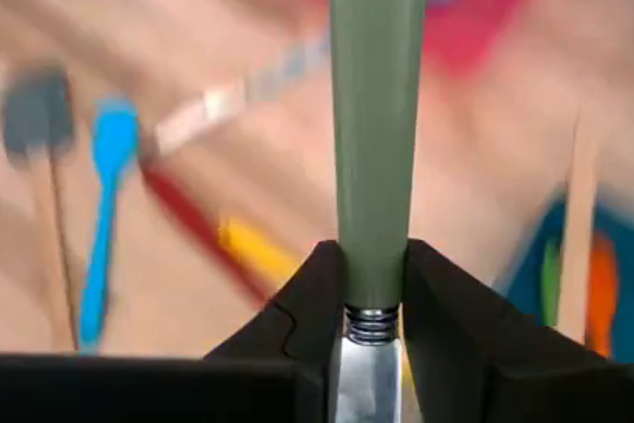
In the direction the fingers point, how far is the orange utensil at (600,308) ahead of the jaws in centimetres? A rough figure will do. Return JSON.
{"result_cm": 20}
What's the planar correction from the current tool axis to the orange utensil at (600,308) in centimetres? A rough figure will do. Return JSON. Count left and up as positive.
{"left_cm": -19, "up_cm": -16}
